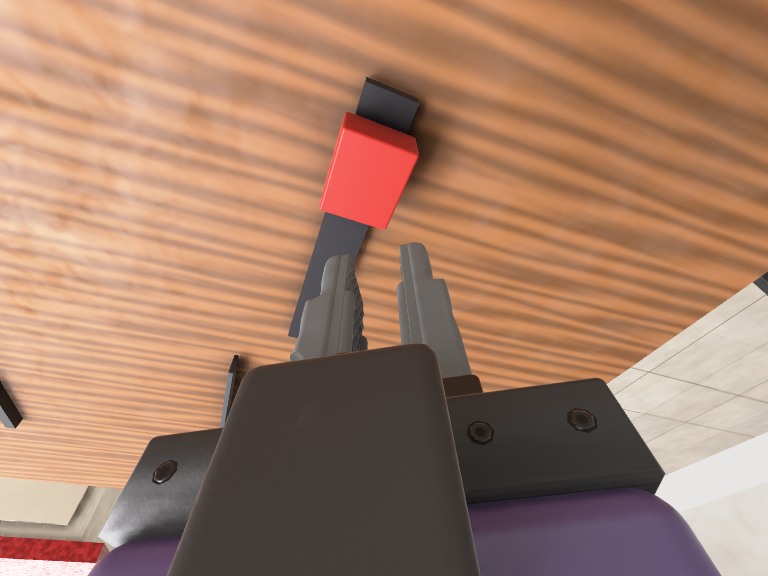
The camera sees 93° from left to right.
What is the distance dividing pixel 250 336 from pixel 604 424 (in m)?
0.393

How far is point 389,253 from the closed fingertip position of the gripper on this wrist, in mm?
173

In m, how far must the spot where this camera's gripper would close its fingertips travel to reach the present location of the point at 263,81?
0.166

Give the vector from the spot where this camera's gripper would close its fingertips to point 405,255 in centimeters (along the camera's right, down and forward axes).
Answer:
(1.0, -0.8, -1.7)

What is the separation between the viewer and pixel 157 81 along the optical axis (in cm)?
23.2

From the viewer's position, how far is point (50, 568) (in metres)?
1.116

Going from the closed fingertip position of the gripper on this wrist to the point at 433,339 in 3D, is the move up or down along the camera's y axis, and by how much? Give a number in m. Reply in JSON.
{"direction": "down", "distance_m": 0.019}

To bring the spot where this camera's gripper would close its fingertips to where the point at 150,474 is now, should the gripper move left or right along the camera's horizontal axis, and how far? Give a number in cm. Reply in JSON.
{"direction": "left", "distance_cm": 4.4}

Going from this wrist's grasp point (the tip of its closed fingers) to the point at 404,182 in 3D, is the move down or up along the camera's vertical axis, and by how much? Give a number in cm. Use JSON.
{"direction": "up", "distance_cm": 6.4}

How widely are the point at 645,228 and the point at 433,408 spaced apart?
354 mm

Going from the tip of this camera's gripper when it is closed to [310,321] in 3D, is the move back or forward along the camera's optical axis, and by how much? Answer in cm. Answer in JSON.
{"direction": "back", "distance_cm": 4.1}

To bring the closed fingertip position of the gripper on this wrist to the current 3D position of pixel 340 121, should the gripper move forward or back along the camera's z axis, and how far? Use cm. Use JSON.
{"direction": "forward", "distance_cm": 9.2}

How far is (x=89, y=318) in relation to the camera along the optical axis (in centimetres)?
38.2

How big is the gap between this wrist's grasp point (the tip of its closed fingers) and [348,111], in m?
0.146

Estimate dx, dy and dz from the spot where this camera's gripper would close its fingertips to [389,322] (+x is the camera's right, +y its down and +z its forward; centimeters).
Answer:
(0.8, 4.3, 23.5)

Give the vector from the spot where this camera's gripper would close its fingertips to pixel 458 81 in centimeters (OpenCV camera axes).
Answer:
(5.0, -12.9, 7.6)

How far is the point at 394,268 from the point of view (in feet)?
1.119

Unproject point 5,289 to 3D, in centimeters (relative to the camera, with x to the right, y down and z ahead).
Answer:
(-36.8, 0.1, 35.2)

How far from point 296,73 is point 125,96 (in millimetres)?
115

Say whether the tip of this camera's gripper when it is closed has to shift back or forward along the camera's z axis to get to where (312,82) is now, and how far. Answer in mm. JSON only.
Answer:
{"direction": "forward", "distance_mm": 75}
